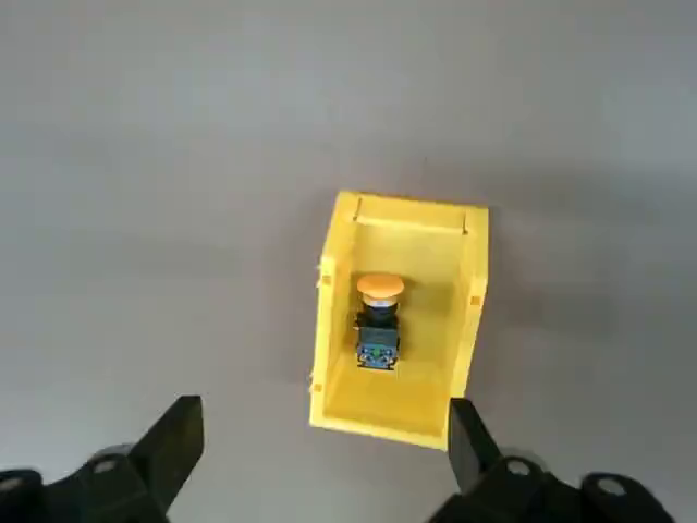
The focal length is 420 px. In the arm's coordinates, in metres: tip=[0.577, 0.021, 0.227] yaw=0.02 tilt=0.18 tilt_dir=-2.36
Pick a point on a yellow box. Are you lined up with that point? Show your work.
Yellow box: at (431, 244)
Spot straight below the gripper: (379, 261)
Gap right in the picture ≈ 0.044 m
Gap up in the picture ≈ 0.017 m
Picture right, in the arm's axes = (cos(yaw), sin(yaw)) = (cos(0.02), sin(0.02)) = (1.000, 0.020)
Picture up, in the arm's axes = (-sin(yaw), cos(yaw)) = (-0.020, 1.000)
Move = gap right × picture right + gap up × picture up = 0.044 × (1.000, 0.020) + 0.017 × (-0.020, 1.000) = (0.044, 0.018) m
New position = tip + move = (0.577, 0.021) + (0.044, 0.018) = (0.621, 0.039) m
Distance to move = √(0.044² + 0.018²) = 0.048 m
Lined up (within 0.02 m)? 0.048 ≥ 0.02, so no
